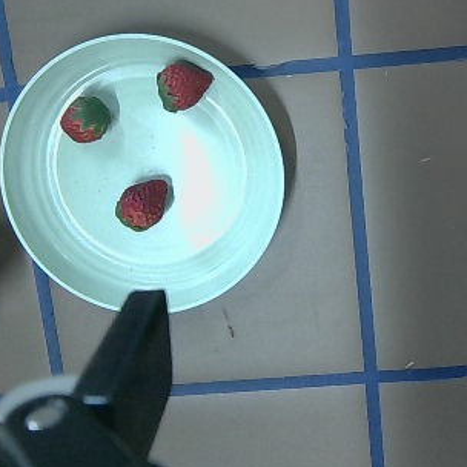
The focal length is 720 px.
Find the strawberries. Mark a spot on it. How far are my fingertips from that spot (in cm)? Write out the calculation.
Where the fingertips would meet: pixel (383, 302), depth ≈ 15.9 cm
Strawberries: pixel (88, 119), depth ≈ 47.8 cm
Ahead = object depth - fingertip depth = 47.8 - 15.9 = 31.9 cm
Right of the fingertips ≈ -17.4 cm
Down from the fingertips ≈ -4.5 cm
Total distance = √(ahead² + right² + down²) = √(31.9² + (-17.4)² + (-4.5)²) = 36.6 cm
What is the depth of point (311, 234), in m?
0.520
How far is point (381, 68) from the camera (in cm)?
49.8
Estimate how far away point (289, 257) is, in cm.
52.4
